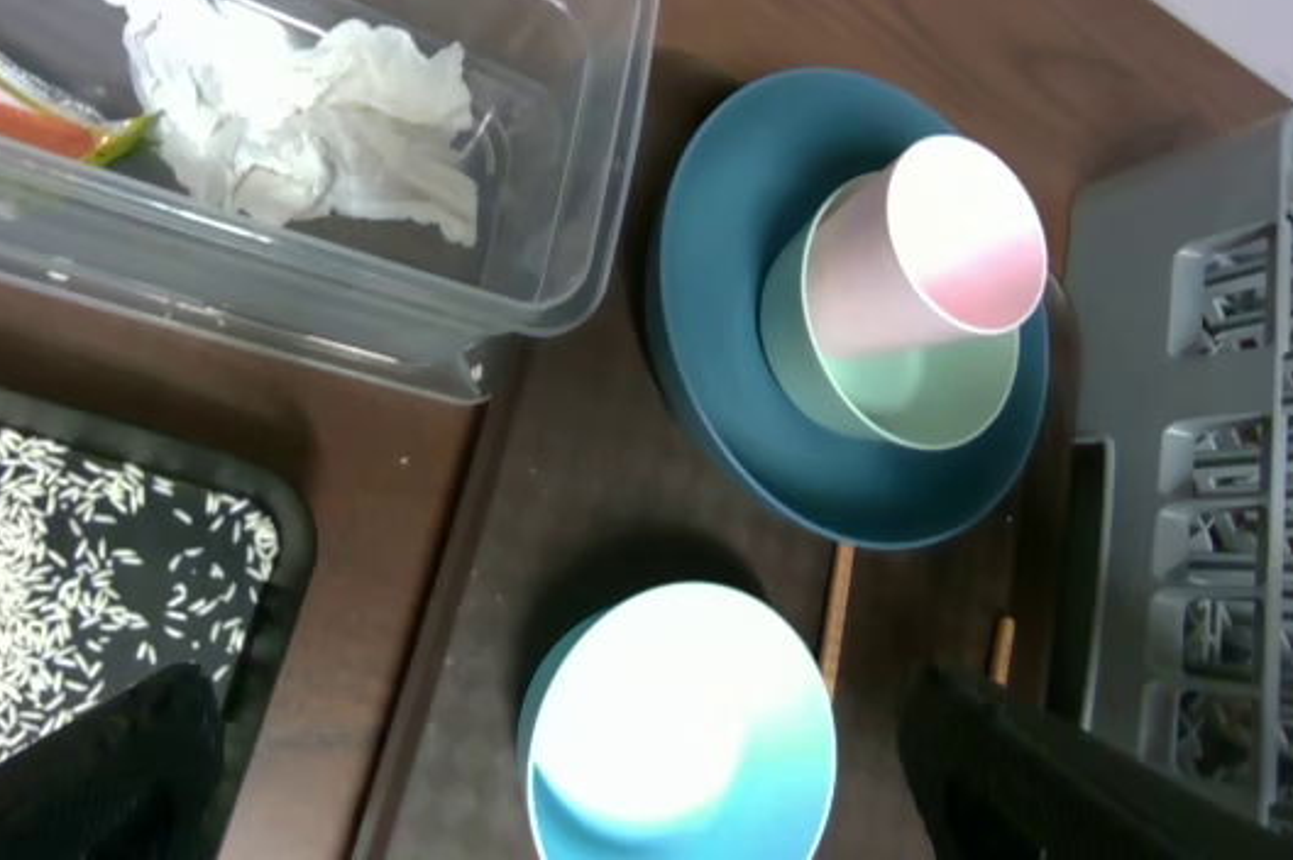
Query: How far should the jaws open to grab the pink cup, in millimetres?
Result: My estimate is 87 millimetres.
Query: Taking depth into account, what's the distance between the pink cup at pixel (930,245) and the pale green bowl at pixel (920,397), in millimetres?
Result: Looks like 71 millimetres.
